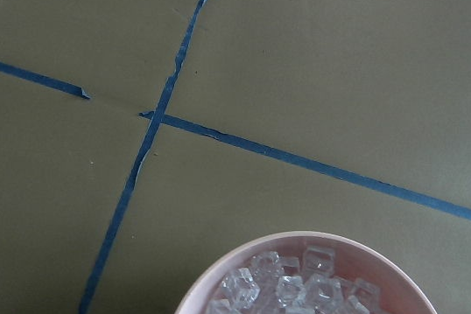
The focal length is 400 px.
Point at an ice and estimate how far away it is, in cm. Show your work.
Location: (291, 285)
Edge pixels: (290, 276), (290, 303)
Size in pixels = 303 − 276 = 27 px
Physical size ≈ 2.0 cm
Depth = focal length × physical size / size in pixels = 400 × 2.0 / 27 = 29.6 cm
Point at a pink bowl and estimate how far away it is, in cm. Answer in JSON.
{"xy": [404, 298], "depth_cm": 30.0}
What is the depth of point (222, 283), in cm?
32.8
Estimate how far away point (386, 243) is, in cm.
38.3
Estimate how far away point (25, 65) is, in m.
0.430
